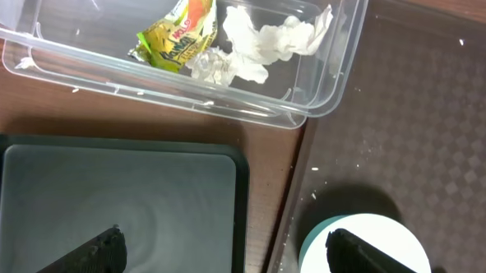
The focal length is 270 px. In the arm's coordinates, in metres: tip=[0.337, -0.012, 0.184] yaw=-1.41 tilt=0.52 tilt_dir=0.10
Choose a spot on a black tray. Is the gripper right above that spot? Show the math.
Black tray: pixel (117, 189)
Where the gripper would land: (217, 190)
Offset right in the picture: about -0.107 m
Offset up in the picture: about 0.000 m
Picture right, in the arm's axes = (cos(yaw), sin(yaw)) = (cos(-1.41), sin(-1.41)) = (0.160, -0.987)
Picture up, in the arm's axes = (-sin(yaw), cos(yaw)) = (0.987, 0.160)
Move = offset right * picture right + offset up * picture up = -0.107 * (0.160, -0.987) + 0.000 * (0.987, 0.160) = (-0.017, 0.106) m
Goal = tip + move = (0.337, -0.012) + (-0.017, 0.106) = (0.320, 0.094) m
Distance to move = sqrt((-0.017)^2 + 0.106^2) = 0.107 m
Lined up (within 0.02 m)? 0.107 >= 0.02, so no
